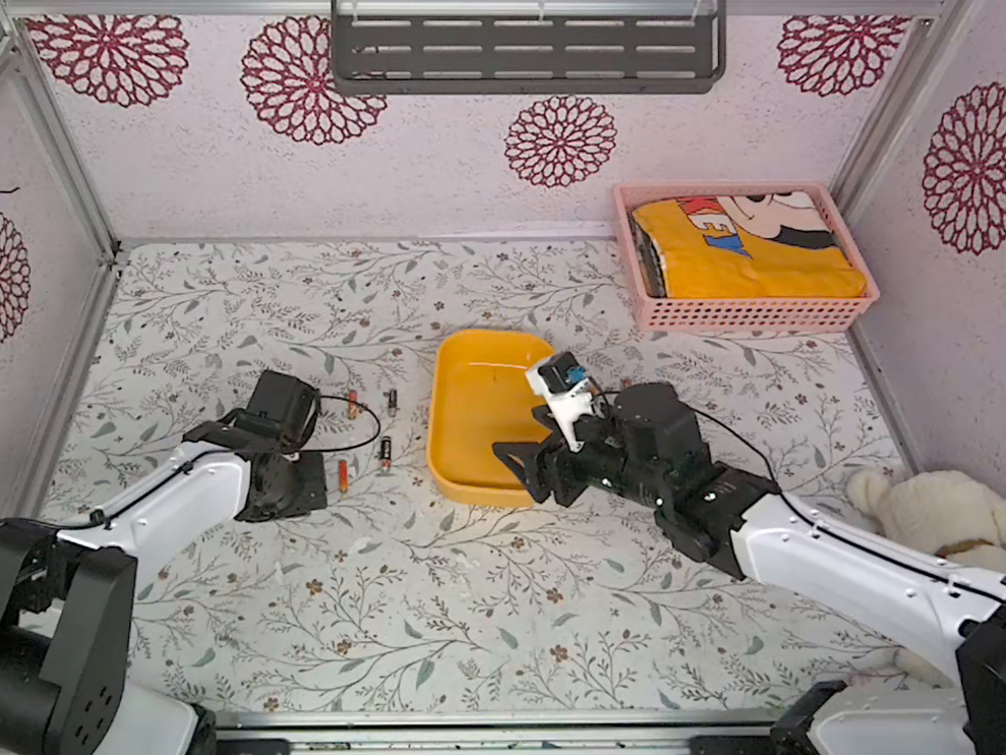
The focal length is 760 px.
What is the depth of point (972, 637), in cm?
44.0
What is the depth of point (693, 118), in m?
1.128
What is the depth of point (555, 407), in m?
0.742
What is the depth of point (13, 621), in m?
0.488
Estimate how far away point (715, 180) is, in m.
1.208
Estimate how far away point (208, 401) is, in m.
1.051
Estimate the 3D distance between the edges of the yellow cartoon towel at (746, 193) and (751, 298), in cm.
20.7
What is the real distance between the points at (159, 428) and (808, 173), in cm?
105.1
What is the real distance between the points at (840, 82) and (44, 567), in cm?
114.2
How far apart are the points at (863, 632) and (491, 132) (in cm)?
79.7
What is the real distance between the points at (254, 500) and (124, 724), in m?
0.192
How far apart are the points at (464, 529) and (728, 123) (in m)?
0.711
